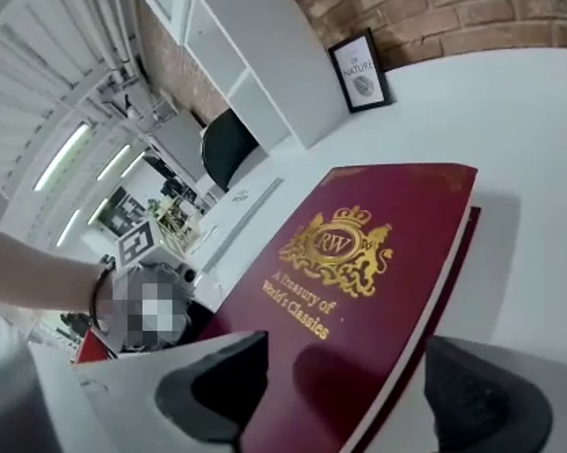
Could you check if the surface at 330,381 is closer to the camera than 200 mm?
yes

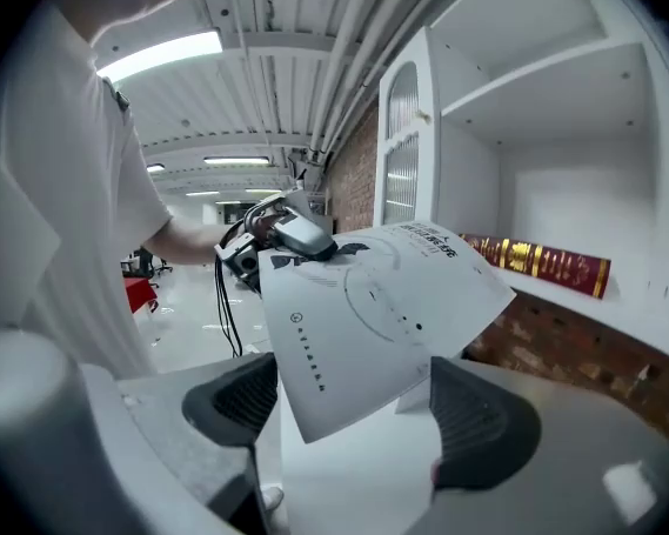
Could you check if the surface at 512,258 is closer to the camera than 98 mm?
no

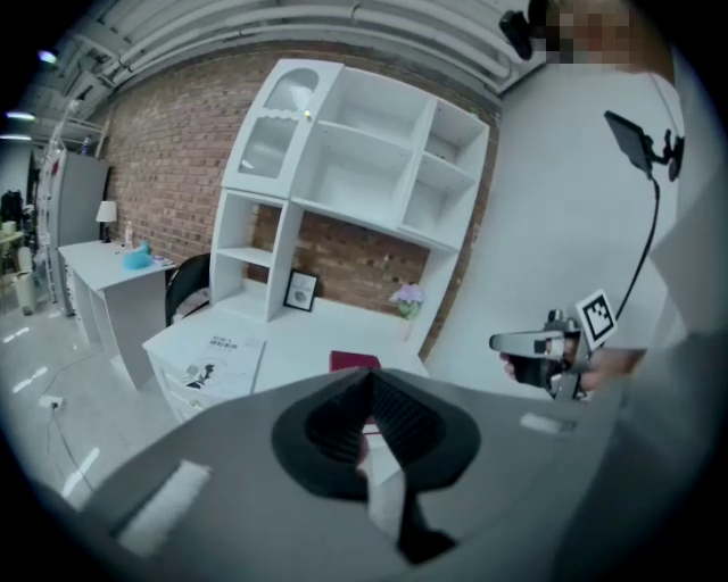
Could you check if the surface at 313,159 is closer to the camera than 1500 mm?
yes

